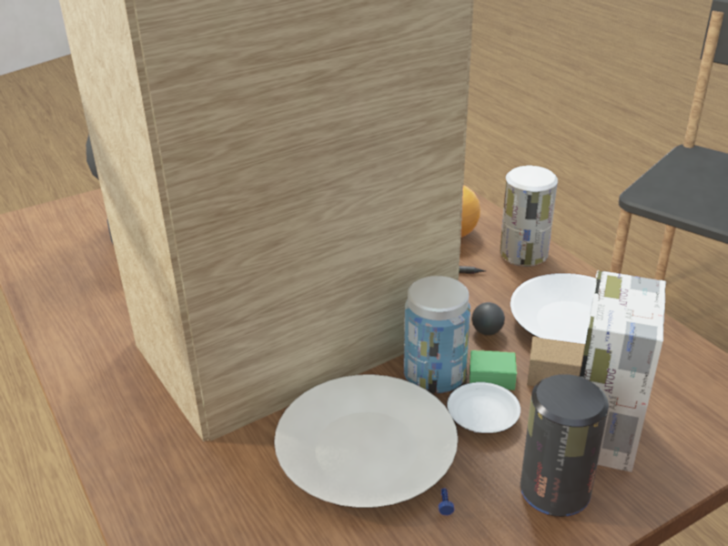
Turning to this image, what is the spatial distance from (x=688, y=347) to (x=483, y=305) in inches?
9.59

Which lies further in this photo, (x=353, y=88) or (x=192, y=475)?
(x=192, y=475)

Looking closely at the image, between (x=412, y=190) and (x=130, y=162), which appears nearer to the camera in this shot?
(x=130, y=162)

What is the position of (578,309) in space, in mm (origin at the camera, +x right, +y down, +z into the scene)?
(267, 46, 1009)

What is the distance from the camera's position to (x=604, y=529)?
0.737m

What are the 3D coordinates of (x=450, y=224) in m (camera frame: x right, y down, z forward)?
(0.096, -0.054, 0.893)

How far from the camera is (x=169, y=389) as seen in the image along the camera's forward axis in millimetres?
894

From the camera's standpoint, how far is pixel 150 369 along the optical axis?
0.936m

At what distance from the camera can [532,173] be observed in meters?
1.062

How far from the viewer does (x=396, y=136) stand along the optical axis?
79.0 centimetres

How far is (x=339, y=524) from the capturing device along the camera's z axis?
0.746m

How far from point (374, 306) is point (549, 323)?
0.239 metres

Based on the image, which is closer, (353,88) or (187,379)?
(353,88)

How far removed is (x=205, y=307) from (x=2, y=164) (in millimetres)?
2851

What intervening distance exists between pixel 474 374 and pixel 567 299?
0.209m

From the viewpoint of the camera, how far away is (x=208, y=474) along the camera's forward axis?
0.800 metres

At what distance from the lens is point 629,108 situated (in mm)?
3600
